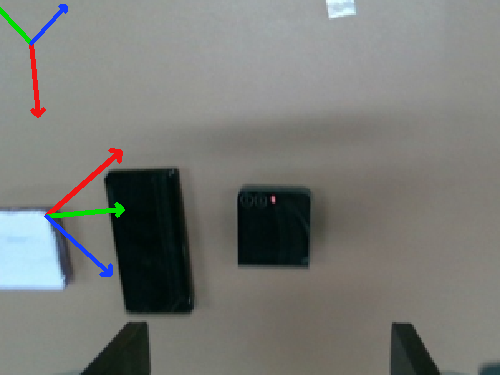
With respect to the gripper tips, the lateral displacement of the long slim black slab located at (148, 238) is 13.9 cm to the left.
